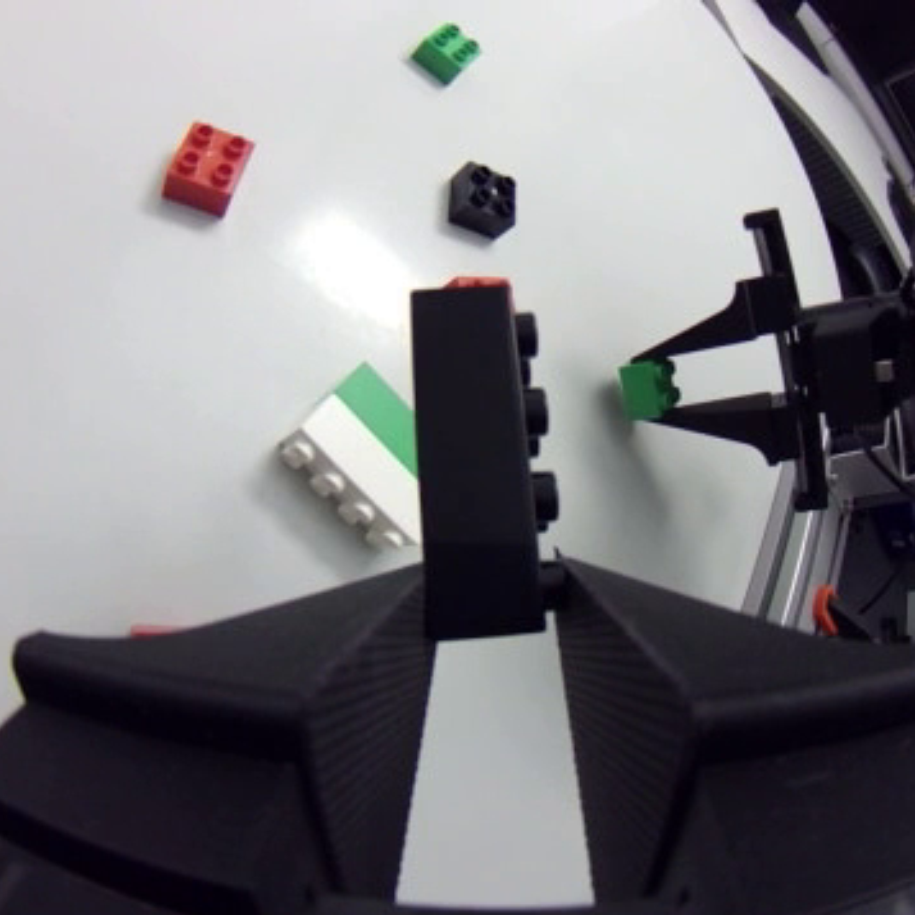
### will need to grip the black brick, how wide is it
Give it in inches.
0.9

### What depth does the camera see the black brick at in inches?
4.4

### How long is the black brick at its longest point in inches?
2.8

